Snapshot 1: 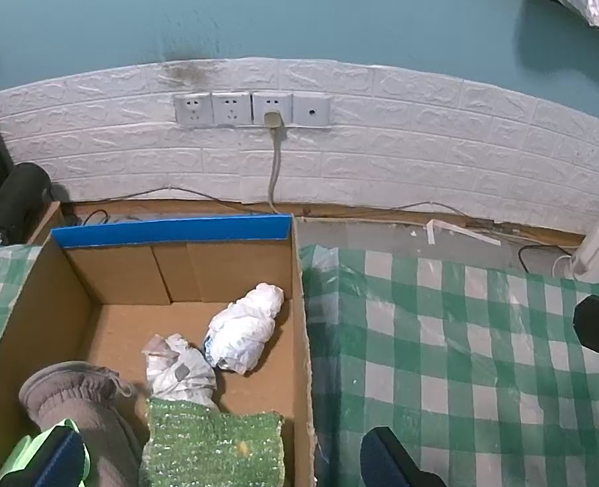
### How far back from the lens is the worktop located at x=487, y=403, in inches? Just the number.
13.6

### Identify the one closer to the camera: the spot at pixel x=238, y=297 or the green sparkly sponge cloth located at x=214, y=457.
green sparkly sponge cloth located at x=214, y=457

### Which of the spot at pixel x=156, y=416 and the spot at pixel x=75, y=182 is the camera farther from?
spot at pixel x=75, y=182

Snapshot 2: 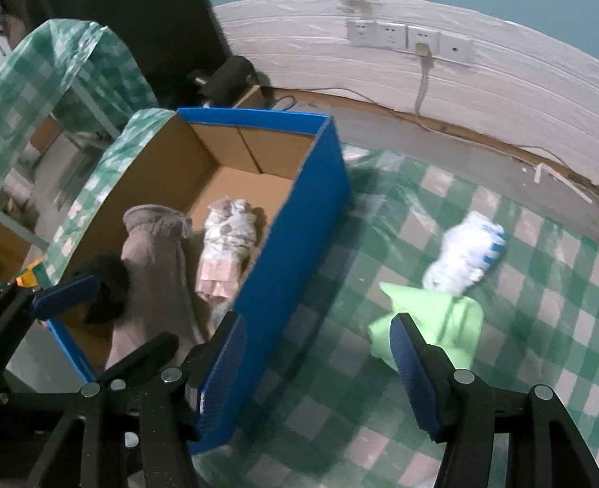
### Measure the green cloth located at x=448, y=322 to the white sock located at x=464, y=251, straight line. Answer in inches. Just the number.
2.5

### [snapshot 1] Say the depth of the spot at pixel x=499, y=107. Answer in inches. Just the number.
32.1

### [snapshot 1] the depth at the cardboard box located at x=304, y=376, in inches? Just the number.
9.3

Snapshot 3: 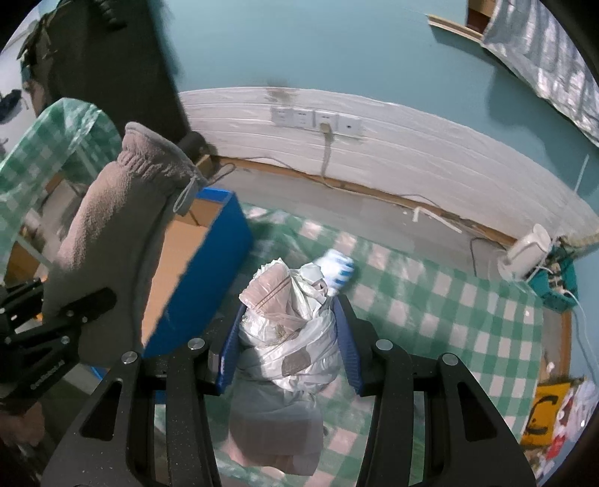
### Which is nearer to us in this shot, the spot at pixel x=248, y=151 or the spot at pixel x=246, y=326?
spot at pixel x=246, y=326

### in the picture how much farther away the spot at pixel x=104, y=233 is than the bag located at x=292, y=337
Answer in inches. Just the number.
1.1

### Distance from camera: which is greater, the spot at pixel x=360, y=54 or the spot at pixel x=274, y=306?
spot at pixel x=360, y=54

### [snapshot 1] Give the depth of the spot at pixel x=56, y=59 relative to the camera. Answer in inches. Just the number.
28.5

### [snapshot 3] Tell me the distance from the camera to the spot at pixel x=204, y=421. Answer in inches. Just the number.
1.7

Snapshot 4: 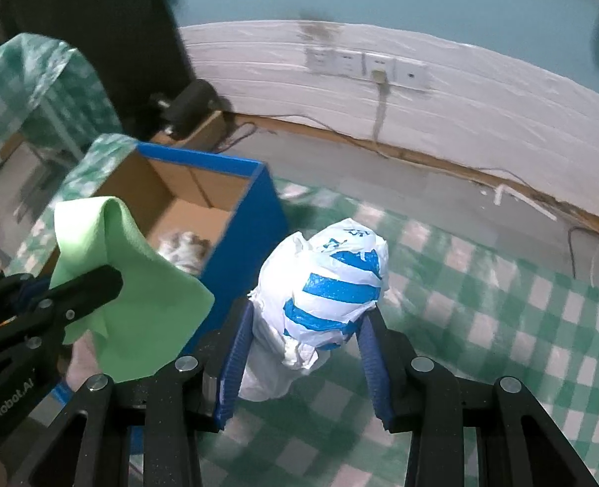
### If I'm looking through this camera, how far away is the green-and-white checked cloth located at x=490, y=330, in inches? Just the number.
11.0

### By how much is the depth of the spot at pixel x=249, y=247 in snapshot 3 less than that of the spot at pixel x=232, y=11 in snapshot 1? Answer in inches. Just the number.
12.5

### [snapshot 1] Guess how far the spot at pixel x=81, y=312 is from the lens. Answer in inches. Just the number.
14.3

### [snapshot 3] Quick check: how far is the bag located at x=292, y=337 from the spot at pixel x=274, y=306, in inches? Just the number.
0.6

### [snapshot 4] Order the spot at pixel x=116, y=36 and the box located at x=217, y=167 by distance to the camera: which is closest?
box located at x=217, y=167

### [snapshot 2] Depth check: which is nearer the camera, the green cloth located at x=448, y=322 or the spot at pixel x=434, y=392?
spot at pixel x=434, y=392

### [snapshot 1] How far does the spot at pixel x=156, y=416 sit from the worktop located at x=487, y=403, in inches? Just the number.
12.0

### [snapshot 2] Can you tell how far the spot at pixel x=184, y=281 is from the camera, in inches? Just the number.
11.7

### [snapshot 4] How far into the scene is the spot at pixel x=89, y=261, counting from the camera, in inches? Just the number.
4.8

